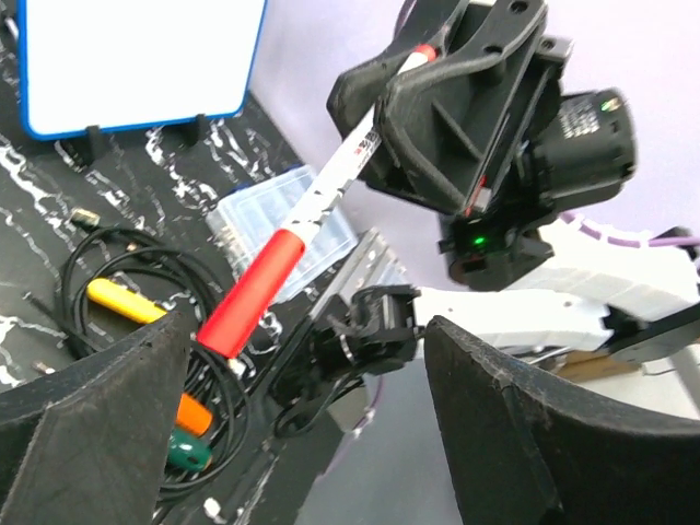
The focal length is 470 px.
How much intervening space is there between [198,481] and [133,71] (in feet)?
1.263

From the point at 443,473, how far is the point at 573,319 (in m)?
0.339

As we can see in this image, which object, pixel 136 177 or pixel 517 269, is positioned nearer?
pixel 517 269

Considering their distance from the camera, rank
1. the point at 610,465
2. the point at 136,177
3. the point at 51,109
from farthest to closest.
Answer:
the point at 136,177 > the point at 51,109 > the point at 610,465

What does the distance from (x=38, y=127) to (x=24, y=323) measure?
0.556ft

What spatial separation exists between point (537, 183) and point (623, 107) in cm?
5.9

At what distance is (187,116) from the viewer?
21.28 inches

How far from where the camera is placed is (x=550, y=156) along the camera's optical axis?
282mm

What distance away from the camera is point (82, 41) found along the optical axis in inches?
15.09

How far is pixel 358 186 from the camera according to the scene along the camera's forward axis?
787 mm

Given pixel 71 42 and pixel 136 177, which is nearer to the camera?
pixel 71 42

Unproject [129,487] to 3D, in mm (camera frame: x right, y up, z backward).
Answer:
(-48, -49, -98)

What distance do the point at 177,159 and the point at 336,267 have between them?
0.892ft

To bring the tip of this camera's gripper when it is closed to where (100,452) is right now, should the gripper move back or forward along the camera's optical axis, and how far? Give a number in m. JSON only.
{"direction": "back", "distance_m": 0.064}

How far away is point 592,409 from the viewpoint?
0.078 meters

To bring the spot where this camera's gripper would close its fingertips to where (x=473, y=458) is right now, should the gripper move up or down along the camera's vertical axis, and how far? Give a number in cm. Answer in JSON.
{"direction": "down", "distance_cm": 2.5}

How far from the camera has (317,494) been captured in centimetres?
50.6

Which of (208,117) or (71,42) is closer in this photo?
(71,42)

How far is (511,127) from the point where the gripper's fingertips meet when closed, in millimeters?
146

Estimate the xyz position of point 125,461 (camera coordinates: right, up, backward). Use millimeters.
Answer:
(-48, -42, -96)

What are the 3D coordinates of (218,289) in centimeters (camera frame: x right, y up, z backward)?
(-14.4, -2.9, -50.5)

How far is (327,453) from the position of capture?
0.541 m

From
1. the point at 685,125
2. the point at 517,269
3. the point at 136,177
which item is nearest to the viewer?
the point at 517,269

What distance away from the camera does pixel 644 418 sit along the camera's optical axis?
74mm

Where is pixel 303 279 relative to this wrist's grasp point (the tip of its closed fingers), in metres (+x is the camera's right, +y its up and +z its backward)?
(-0.043, -0.001, -0.423)

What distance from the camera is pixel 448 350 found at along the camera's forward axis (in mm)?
125

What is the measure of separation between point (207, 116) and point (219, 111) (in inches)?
0.88
